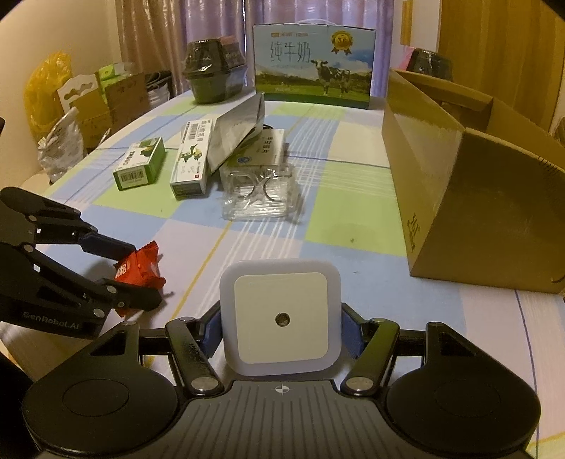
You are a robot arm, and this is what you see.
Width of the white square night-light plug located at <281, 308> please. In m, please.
~0.055 meters

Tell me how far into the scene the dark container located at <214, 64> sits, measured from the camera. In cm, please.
~49.8 centimeters

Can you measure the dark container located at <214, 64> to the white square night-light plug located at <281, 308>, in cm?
~60.8 centimeters

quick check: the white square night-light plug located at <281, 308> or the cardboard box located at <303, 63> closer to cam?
The white square night-light plug

